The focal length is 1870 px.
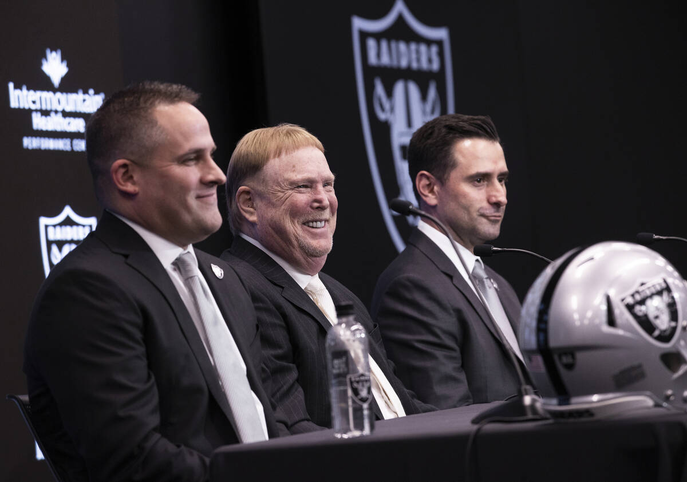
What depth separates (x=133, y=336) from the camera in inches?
179

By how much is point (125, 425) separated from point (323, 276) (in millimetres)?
2772

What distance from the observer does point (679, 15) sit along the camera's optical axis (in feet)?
53.2

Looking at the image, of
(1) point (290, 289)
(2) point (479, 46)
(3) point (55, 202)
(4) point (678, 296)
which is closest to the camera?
(4) point (678, 296)

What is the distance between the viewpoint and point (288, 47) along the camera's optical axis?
10289mm

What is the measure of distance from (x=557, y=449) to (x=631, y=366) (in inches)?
12.1

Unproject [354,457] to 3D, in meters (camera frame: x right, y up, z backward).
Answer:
(0.02, -0.42, -3.59)

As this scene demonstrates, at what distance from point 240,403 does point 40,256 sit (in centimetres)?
264

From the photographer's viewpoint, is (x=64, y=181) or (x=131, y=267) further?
(x=64, y=181)

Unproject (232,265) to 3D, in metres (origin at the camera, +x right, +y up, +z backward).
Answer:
(-0.36, -0.08, -6.15)

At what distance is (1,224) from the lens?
23.3 ft

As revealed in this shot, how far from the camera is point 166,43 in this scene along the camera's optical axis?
32.2 feet

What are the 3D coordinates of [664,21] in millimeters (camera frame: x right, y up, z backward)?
(2761, 1886, -16062)

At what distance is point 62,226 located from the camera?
7.49 meters

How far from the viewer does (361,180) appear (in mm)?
10945

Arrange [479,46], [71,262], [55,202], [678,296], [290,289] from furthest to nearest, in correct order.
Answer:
[479,46] > [55,202] > [290,289] > [71,262] > [678,296]

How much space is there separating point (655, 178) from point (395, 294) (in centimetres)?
879

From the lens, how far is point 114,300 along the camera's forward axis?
15.0ft

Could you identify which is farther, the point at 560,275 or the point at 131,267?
the point at 131,267

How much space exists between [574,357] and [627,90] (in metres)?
12.3

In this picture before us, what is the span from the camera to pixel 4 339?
22.9ft

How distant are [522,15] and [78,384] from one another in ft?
34.4

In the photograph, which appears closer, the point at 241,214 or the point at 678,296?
the point at 678,296
